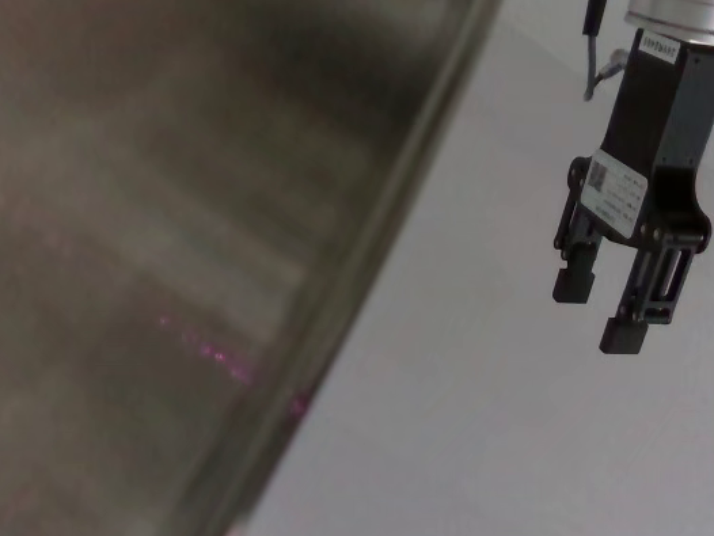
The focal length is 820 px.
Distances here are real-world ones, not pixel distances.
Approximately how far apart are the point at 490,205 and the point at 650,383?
0.601 ft

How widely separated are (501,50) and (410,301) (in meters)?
0.304

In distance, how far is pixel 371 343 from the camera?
56.2cm

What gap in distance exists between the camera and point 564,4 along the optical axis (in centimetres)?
78.3

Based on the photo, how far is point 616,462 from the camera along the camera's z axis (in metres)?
0.582

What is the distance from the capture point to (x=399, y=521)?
0.505 meters

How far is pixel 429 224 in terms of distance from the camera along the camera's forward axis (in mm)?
633

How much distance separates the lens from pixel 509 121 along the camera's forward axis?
2.380 feet

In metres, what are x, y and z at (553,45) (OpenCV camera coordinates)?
(0.190, -0.216, 0.810)

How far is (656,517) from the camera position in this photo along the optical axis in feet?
1.868

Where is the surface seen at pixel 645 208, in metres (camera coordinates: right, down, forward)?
(0.127, -0.026, 0.368)

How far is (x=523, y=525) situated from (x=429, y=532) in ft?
0.220

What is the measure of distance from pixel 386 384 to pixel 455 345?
0.066 meters

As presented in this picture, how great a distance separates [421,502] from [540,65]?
1.467 ft

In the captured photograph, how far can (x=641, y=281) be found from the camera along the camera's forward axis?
1.220 feet

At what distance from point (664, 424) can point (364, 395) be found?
23.5cm

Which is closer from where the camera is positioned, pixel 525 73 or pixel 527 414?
pixel 527 414

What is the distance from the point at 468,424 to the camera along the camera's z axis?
558 millimetres

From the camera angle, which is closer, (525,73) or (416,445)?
(416,445)

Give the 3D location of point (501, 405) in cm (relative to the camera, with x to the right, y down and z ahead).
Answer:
(10.1, 9.6, 57.4)
